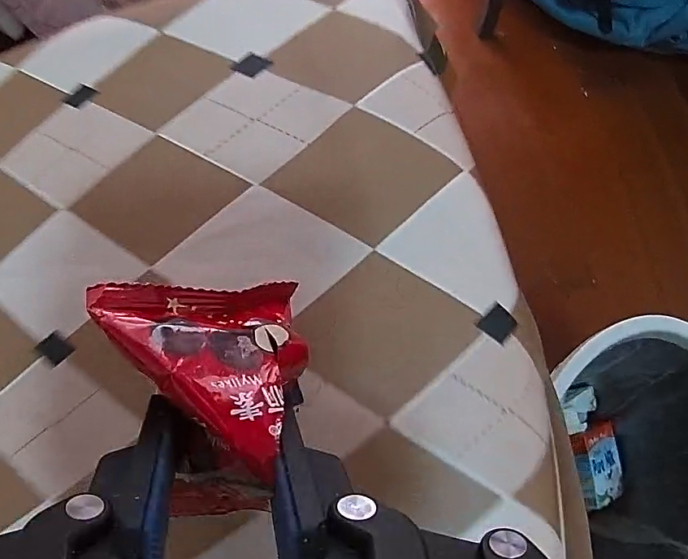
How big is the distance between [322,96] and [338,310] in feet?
0.30

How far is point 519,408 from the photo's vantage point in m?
0.17

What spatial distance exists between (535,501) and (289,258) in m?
0.13

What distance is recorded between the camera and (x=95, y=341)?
0.566 feet

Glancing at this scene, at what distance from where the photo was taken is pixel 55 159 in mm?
194

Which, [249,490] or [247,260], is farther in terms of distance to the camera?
[247,260]

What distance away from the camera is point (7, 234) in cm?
18.4

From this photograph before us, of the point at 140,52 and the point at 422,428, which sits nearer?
the point at 422,428

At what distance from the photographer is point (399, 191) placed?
189mm

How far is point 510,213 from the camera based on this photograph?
0.67 meters

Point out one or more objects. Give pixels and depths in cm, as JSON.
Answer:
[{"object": "red snack packet", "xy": [215, 357], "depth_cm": 10.3}, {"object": "desk", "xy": [240, 187], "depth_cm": 18.9}]

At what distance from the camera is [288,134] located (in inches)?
7.69

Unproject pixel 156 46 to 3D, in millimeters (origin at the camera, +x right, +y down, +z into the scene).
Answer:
(-84, -113, 210)

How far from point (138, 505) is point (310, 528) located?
0.097 feet

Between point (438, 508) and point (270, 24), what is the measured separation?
213mm

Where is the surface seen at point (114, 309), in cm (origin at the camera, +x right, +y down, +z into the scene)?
(-4.9, 0.6, 10.0)

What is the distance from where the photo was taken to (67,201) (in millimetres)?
188

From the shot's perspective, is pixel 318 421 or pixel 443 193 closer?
pixel 318 421
